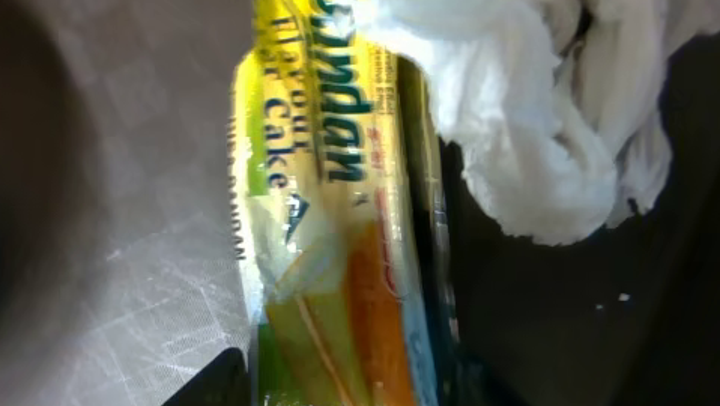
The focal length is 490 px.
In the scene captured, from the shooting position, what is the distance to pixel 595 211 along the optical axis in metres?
0.070

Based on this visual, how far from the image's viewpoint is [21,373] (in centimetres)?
10.7

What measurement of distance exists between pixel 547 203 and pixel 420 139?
2.5cm

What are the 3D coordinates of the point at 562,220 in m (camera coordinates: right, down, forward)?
(0.029, 0.003, 0.071)

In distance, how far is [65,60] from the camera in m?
0.103

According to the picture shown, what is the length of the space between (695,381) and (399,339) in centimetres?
6.9

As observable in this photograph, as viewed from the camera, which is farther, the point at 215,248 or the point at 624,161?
the point at 215,248

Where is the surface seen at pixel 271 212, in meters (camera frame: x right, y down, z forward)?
(-0.015, 0.002, 0.079)

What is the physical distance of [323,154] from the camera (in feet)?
0.261

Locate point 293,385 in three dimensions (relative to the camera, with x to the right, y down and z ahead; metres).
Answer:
(-0.011, 0.030, 0.080)

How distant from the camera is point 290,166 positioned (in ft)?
0.260

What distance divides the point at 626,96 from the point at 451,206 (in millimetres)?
37

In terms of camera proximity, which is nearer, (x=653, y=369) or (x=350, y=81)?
(x=350, y=81)

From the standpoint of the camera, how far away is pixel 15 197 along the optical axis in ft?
0.342

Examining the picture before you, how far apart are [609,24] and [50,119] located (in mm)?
111

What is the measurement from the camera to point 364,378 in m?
0.080

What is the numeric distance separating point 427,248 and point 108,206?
0.069 meters

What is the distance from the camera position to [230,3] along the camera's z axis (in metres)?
0.101

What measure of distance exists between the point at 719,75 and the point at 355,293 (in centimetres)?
8.6

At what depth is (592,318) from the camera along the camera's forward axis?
0.103 metres
